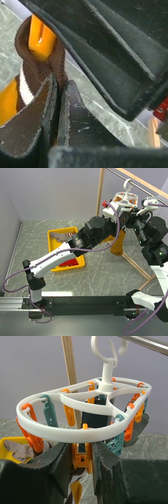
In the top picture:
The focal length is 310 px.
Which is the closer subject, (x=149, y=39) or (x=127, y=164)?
(x=127, y=164)

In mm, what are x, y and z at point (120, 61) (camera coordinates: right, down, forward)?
(14, -9, 122)

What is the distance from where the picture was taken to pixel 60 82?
140 millimetres

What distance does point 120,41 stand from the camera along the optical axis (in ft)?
0.36

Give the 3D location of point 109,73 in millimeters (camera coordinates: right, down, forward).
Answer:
(10, -4, 124)

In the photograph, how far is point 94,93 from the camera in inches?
28.71

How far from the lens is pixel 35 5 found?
13.2cm

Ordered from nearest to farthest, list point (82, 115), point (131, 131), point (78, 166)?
point (78, 166), point (82, 115), point (131, 131)

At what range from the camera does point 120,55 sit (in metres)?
0.12

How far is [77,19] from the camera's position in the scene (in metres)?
0.12

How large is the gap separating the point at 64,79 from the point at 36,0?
0.04 m

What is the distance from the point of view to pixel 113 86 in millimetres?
123

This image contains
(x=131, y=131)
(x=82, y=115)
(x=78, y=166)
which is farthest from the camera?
(x=131, y=131)

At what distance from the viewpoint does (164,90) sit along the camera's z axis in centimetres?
10.6

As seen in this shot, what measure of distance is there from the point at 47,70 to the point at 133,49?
0.05 meters

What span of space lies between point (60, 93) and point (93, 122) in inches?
1.38

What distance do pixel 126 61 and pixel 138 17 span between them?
1.9 centimetres

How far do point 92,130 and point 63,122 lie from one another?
11 mm

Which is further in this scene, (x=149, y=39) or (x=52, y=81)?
(x=52, y=81)

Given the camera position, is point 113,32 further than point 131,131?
No

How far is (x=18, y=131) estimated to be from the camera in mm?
86

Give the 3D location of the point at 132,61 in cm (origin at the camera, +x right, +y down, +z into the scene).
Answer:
(1.7, -0.8, 11.0)

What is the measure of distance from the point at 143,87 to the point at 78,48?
0.03 metres
